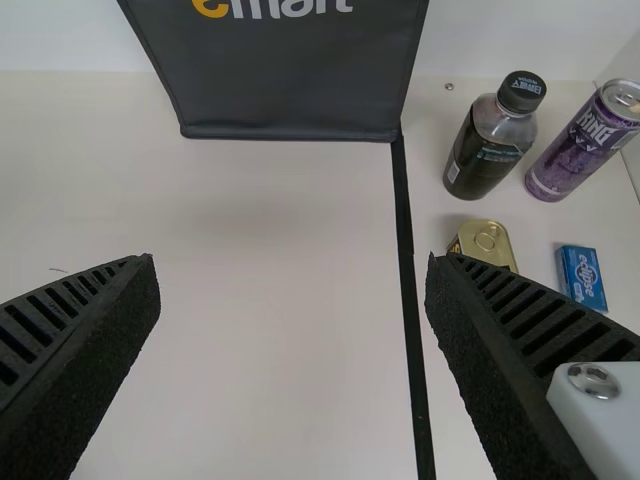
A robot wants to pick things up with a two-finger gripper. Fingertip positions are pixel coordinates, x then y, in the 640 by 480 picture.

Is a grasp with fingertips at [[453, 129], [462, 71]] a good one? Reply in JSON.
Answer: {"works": false, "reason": "misses"}

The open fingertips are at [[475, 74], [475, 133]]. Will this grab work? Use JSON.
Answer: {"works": false, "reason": "misses"}

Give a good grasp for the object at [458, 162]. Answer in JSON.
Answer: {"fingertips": [[474, 96], [541, 130]]}

